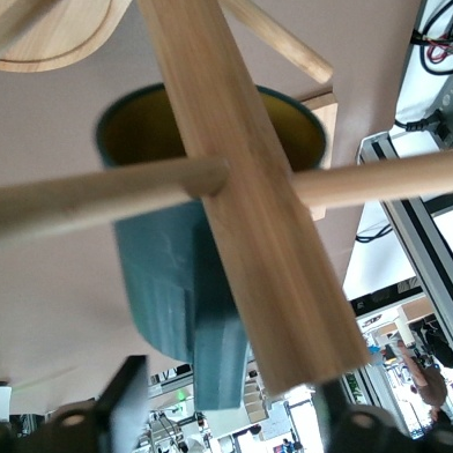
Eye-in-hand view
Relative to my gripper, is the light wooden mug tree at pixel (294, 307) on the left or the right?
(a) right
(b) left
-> (a) right
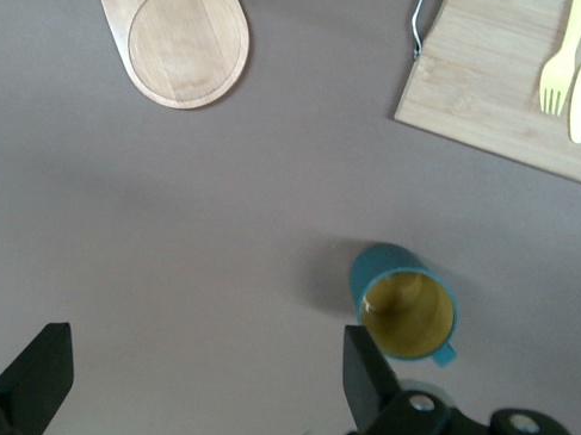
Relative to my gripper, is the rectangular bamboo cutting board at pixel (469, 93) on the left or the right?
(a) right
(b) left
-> (a) right
